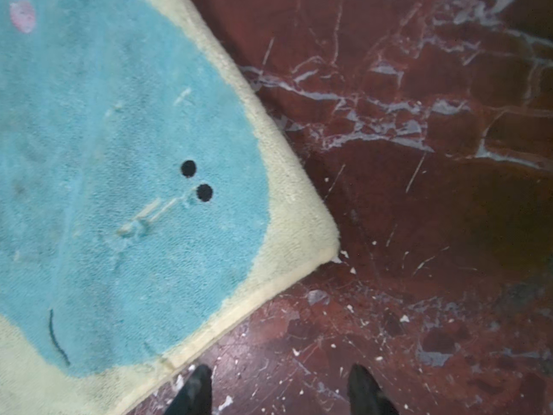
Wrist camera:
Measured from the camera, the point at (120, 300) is 15.8 cm away.
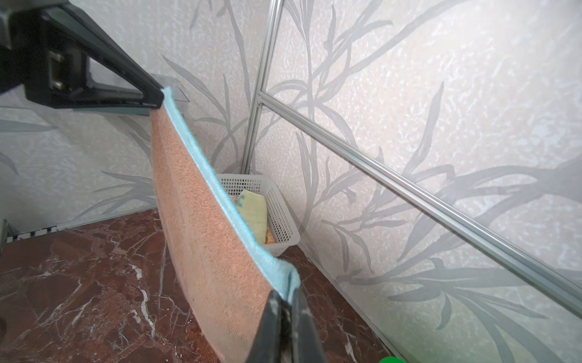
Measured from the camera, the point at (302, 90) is 68.5 cm away.
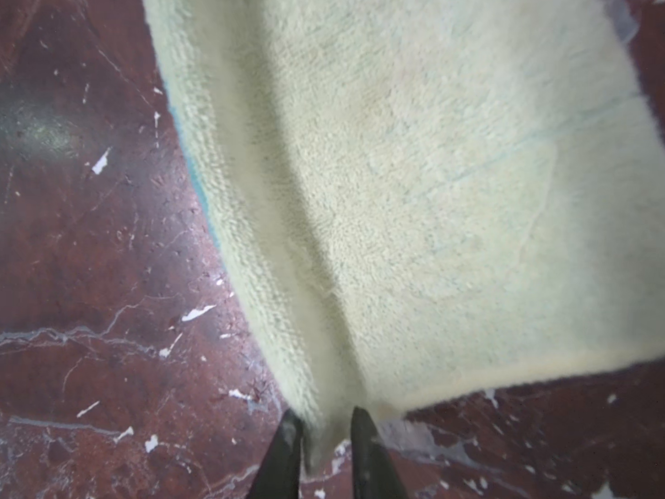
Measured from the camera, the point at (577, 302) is 9.6 cm away.
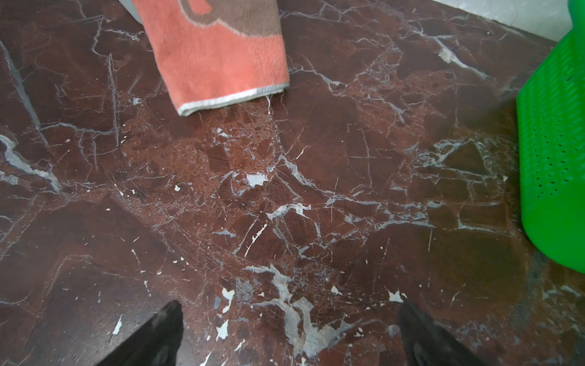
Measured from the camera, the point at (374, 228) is 20.3 cm away.
